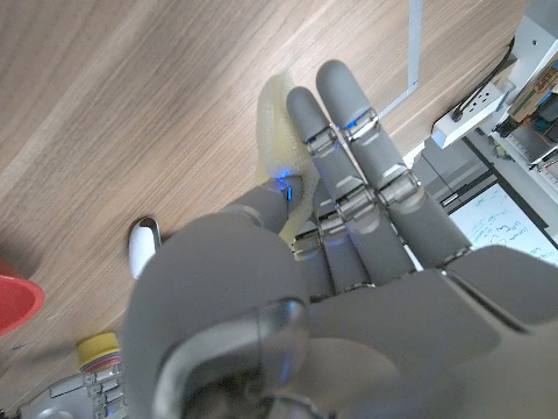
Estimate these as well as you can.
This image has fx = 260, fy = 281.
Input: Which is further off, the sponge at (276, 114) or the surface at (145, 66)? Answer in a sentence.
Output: In this photo, of the sponge at (276, 114) and the surface at (145, 66), the more distant one is the surface at (145, 66).
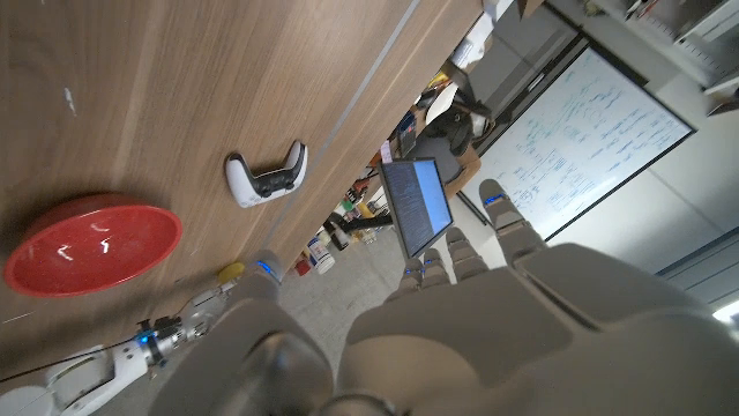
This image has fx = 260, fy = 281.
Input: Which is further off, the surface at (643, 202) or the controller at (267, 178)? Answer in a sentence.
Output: In this photo, of the surface at (643, 202) and the controller at (267, 178), the more distant one is the surface at (643, 202).
